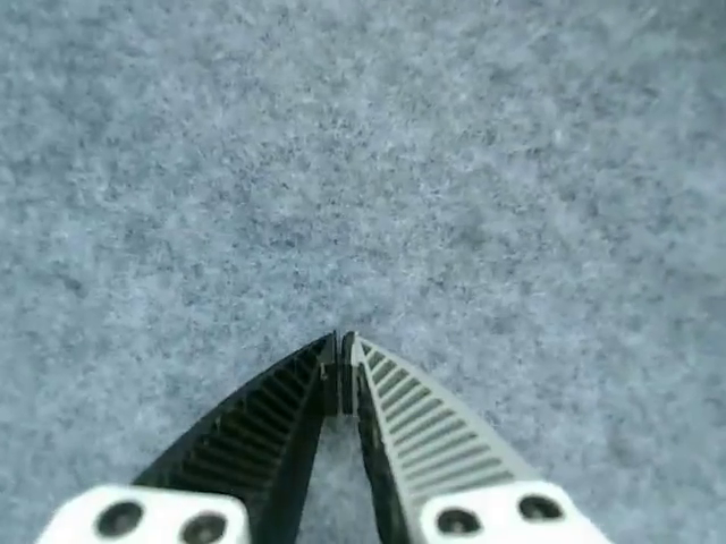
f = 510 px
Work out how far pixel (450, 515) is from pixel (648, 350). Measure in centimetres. 8.7
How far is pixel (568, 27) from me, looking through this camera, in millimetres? 110
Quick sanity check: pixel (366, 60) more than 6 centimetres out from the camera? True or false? True.
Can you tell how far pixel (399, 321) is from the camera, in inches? 5.3
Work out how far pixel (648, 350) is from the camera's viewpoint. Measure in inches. 5.4
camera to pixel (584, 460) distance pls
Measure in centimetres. 14.0
